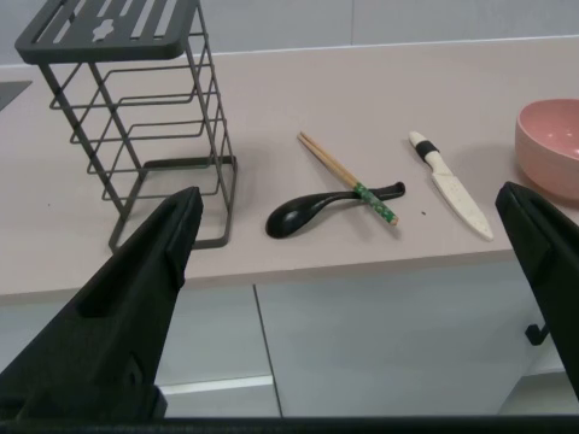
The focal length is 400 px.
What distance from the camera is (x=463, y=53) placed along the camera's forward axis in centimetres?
77.7

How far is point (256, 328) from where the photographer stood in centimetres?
46.2

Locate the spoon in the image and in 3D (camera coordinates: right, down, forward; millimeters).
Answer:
(314, 211), at (26, -6, 413)

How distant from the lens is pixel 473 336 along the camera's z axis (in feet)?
1.664

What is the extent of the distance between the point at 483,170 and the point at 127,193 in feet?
1.424

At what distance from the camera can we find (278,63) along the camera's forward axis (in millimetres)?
778

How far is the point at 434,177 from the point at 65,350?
444 mm

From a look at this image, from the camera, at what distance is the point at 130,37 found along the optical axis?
29.3 cm

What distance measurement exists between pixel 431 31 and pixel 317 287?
2.197 ft

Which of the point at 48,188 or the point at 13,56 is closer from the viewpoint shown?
the point at 48,188

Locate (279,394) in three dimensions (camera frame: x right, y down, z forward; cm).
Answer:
(-1.5, 26.6, 58.7)

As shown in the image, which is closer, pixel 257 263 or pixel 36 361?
pixel 36 361

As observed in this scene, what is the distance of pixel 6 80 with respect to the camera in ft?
2.557

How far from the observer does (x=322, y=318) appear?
0.454 meters

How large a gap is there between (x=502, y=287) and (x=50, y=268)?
48.3cm

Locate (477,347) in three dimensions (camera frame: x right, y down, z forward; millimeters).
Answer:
(263, 184, 529)

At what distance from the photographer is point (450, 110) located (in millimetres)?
598

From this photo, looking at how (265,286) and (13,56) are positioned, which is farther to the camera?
(13,56)
